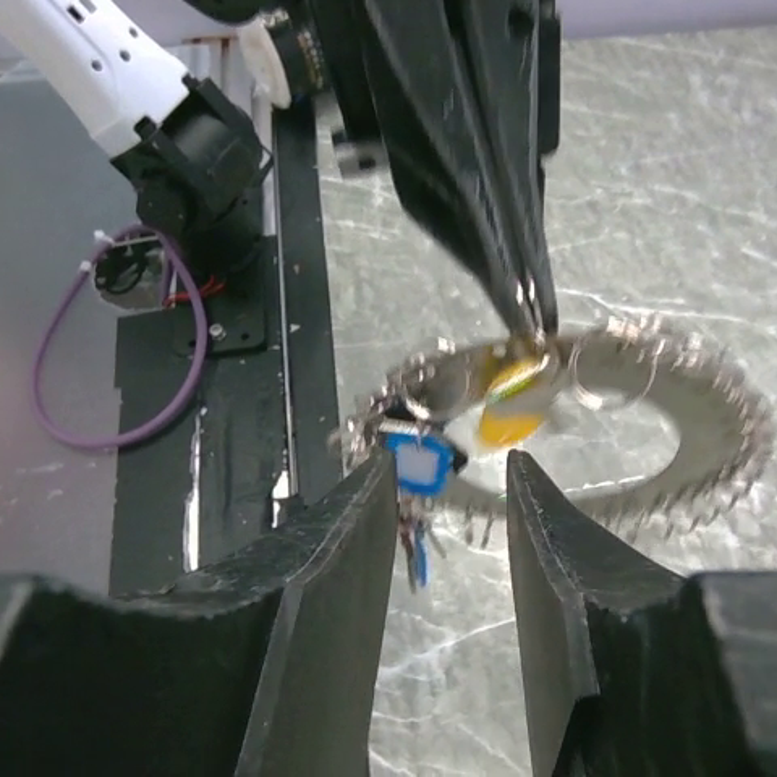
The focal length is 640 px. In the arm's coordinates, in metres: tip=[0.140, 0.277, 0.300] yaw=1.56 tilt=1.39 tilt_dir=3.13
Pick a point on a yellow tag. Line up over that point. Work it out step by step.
Yellow tag: pixel (497, 429)
Spot straight below the gripper: (453, 640)
Error right in the image ≈ 0.013 m
Error up in the image ≈ 0.024 m
Image right, in the arm's axes = (cos(yaw), sin(yaw)) = (cos(1.56), sin(1.56)) = (0.011, 1.000)
Image up, in the arm's axes = (-sin(yaw), cos(yaw)) = (-1.000, 0.011)
Move = error right × image right + error up × image up = 0.013 × (0.011, 1.000) + 0.024 × (-1.000, 0.011) = (-0.024, 0.013) m
Goal = tip + move = (0.140, 0.277) + (-0.024, 0.013) = (0.116, 0.290) m
Length of the move = √((-0.024)² + 0.013²) = 0.027 m
Lined up to begin with (within 0.02 m)? 0.027 ≥ 0.02, so no
